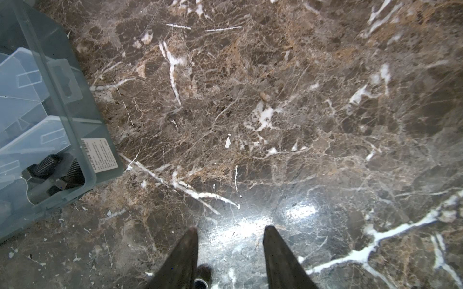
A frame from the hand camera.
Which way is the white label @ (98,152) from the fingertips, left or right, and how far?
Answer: Left 14.0 centimeters.
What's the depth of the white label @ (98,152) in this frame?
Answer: 17.1 centimeters.
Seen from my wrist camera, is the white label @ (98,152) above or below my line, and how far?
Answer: Up 0.4 centimeters.
